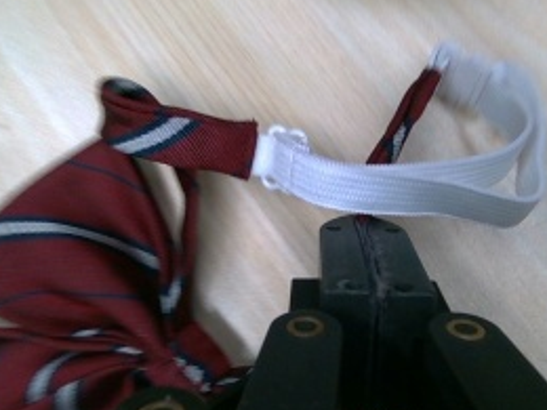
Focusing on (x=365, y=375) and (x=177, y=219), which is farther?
(x=177, y=219)

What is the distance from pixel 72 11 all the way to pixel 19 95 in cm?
3.0

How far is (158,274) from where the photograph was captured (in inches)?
5.04

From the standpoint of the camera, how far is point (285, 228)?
13.2cm

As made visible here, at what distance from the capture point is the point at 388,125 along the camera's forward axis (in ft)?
0.42

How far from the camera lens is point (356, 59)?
0.441 ft

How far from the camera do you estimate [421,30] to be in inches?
5.23

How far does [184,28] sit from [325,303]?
102mm

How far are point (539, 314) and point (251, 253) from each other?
83mm

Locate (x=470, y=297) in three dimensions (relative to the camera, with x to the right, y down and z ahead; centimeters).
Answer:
(5.5, 2.6, 12.4)

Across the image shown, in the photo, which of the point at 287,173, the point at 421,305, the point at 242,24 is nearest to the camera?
the point at 421,305

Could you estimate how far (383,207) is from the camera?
9.0 centimetres

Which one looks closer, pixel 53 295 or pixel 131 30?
pixel 53 295

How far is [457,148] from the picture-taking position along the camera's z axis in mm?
129

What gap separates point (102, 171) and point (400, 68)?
9.0 cm

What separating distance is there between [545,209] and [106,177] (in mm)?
124

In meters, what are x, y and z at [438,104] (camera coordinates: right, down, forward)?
(0.048, -0.029, 0.130)

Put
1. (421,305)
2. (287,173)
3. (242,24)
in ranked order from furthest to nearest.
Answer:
(242,24) → (287,173) → (421,305)

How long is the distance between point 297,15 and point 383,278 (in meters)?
0.09

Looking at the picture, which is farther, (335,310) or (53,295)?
(53,295)

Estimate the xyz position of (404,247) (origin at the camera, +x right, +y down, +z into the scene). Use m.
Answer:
(0.026, 0.008, 0.089)

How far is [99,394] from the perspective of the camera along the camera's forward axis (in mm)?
123

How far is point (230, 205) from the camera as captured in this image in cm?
13.4
